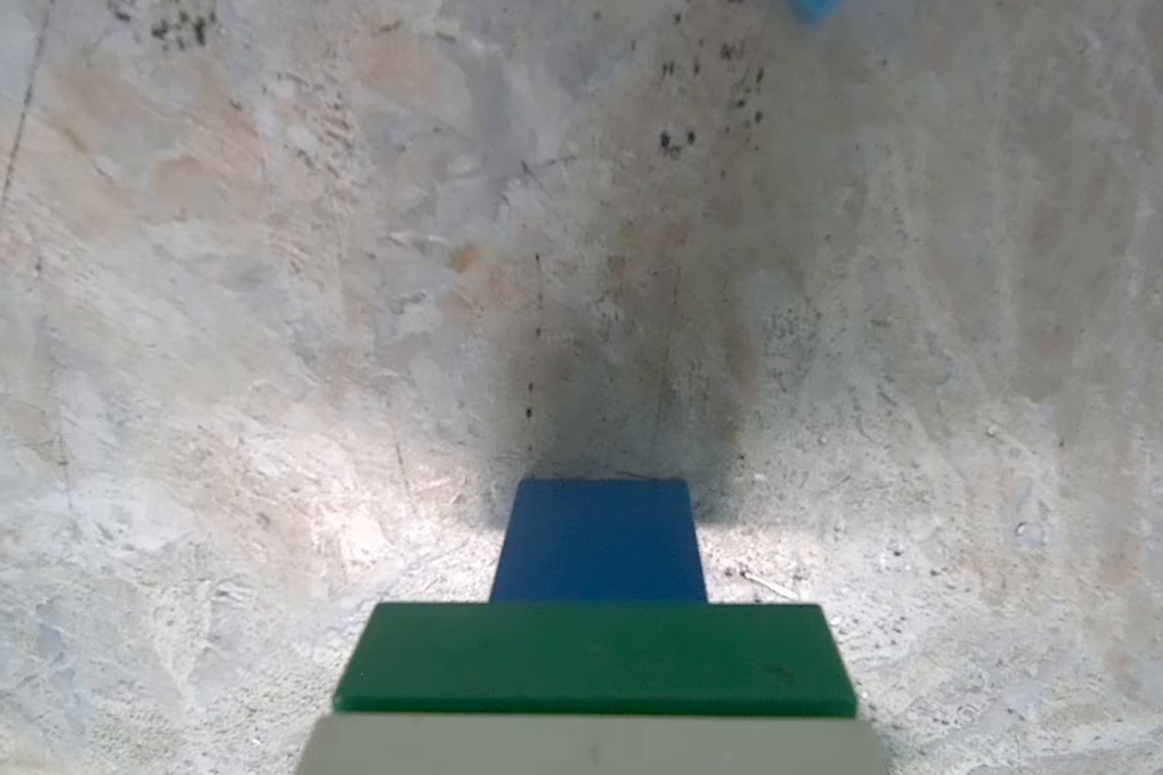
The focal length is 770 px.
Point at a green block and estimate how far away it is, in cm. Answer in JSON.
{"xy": [446, 655], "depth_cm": 9.8}
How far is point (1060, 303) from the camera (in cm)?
13.2
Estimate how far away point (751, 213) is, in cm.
12.6
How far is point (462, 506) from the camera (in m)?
0.146
